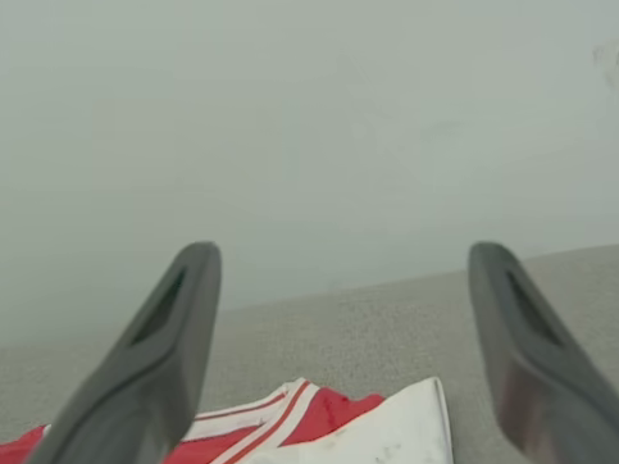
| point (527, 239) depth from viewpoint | 65.2cm |
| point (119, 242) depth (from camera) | 66.1cm |
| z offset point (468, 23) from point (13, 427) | 17.7cm |
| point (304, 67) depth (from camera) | 59.1cm |
